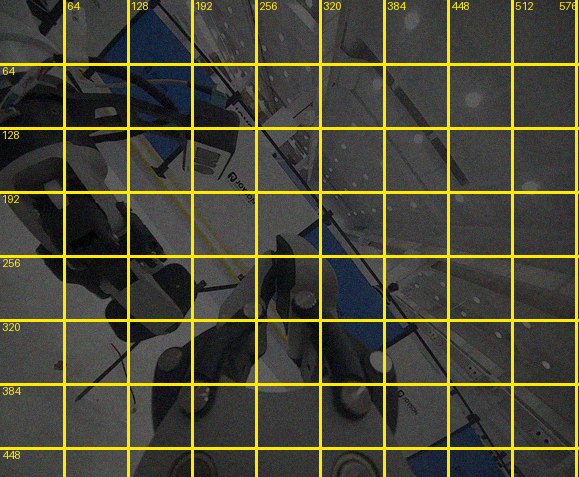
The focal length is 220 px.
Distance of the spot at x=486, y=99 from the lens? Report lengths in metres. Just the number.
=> 2.18
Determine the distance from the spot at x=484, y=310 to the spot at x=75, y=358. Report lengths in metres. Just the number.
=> 5.24
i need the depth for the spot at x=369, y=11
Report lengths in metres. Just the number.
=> 2.60
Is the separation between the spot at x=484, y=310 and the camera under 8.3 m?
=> yes
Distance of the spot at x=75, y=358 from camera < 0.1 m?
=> no
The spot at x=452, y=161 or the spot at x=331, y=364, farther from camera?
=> spot at x=452, y=161
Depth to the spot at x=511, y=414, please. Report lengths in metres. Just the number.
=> 2.90
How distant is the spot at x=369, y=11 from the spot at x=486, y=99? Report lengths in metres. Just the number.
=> 1.75
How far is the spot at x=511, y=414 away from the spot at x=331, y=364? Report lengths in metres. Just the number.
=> 5.26
